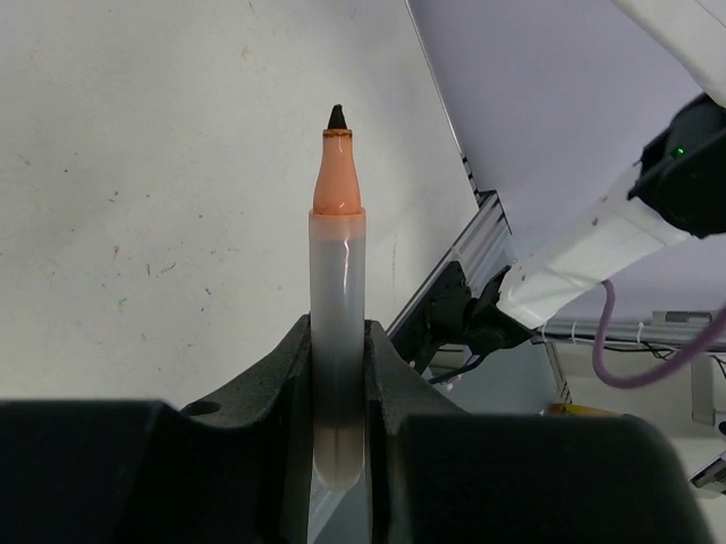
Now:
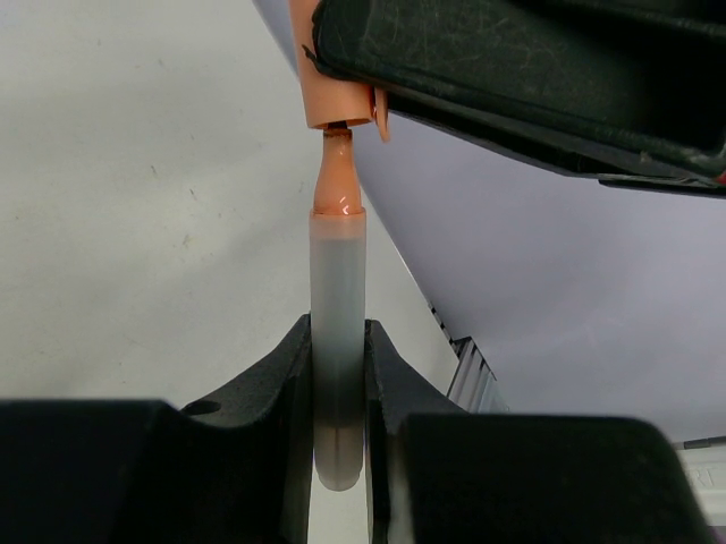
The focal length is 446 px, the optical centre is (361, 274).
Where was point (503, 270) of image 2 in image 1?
[538, 127]
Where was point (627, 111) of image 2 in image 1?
moved
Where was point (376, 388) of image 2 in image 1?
on the gripper
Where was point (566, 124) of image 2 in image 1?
moved
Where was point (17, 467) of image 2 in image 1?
on the gripper
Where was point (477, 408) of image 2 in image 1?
[486, 253]
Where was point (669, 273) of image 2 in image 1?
hidden
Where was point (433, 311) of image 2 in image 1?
[465, 160]
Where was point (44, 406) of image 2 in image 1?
on the gripper
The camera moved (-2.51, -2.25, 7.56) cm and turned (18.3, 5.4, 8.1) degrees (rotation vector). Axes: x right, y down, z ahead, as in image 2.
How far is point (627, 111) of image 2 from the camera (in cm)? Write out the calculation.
Match in image 1: it moved, so can't triangulate
Depth: about 8.6 cm
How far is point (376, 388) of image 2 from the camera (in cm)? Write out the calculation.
Match in image 1: it moves with the camera, so can't triangulate
Depth: about 8.8 cm
